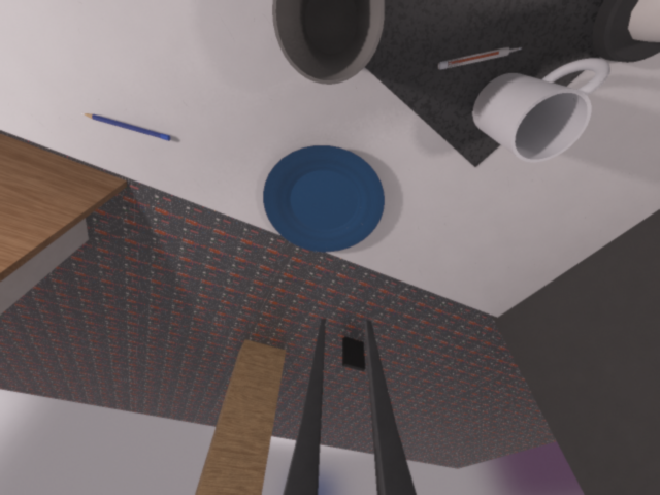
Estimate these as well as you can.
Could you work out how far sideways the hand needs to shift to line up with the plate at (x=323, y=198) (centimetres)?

Probably 2.6 centimetres to the left.

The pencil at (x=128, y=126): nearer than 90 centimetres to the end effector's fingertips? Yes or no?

Yes

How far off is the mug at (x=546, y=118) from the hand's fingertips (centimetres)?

Something like 34.4 centimetres.

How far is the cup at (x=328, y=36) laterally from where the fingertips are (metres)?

0.017 metres to the left.

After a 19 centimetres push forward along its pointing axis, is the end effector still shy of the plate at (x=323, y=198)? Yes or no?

Yes

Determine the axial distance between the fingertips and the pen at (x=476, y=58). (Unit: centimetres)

The pen at (x=476, y=58): 29.5 centimetres.

